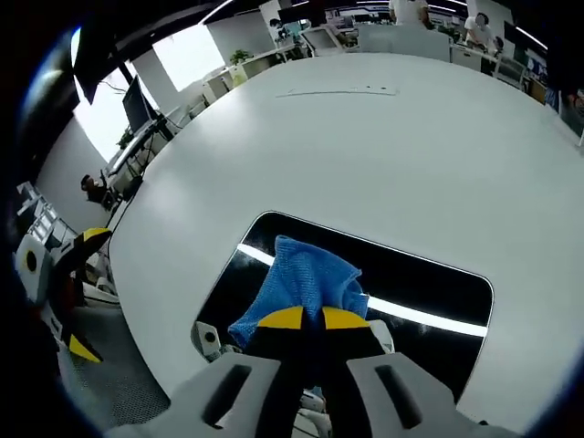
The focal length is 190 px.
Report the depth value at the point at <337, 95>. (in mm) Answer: About 342mm.
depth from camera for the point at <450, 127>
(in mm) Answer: 205mm or so.
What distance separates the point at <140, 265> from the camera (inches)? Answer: Somewhere near 9.1in.
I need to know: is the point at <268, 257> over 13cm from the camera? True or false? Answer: true
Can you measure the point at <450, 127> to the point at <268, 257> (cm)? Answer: That's roughly 31.9cm.
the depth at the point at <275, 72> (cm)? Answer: The depth is 71.4cm.
